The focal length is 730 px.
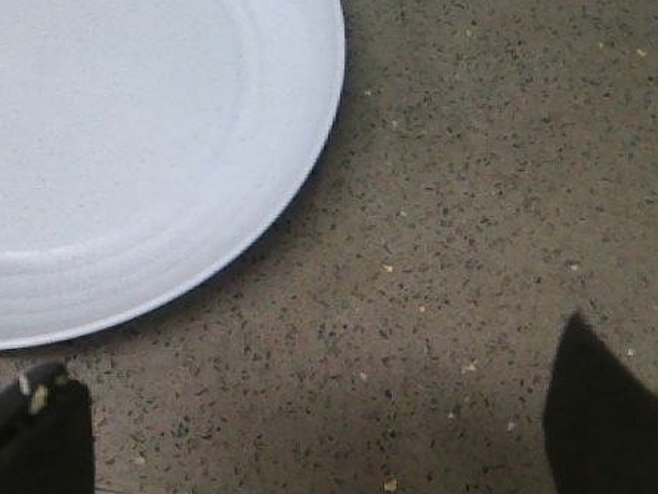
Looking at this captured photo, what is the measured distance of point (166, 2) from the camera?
0.946ft

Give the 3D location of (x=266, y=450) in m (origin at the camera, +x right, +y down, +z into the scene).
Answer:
(-0.020, 0.065, 0.235)

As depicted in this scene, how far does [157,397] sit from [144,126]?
99 millimetres

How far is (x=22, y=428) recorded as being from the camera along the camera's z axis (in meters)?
0.092

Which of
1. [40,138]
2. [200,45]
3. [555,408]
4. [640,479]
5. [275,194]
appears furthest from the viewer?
[200,45]

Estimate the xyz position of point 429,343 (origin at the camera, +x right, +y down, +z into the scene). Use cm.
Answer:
(3.4, 3.3, 25.4)

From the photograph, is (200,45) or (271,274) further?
(200,45)

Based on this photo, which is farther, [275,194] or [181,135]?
[181,135]

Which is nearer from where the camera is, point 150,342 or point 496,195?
point 150,342

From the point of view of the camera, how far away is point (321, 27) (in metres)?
0.266

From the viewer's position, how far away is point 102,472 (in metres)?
0.228

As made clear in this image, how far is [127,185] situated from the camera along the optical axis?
0.258m

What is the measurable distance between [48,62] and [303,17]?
10.0 centimetres

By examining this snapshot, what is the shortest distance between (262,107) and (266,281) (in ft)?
0.220

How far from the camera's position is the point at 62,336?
210 mm

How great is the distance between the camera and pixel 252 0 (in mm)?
288

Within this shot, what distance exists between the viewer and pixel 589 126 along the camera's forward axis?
293 millimetres

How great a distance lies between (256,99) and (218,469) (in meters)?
0.133

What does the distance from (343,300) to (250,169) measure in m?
0.057

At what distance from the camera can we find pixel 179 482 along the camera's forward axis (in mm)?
229

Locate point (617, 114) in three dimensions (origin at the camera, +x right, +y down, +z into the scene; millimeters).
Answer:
(116, -53, 297)

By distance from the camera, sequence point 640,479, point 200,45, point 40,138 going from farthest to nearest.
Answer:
1. point 200,45
2. point 40,138
3. point 640,479

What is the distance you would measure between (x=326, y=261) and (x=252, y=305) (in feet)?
0.102
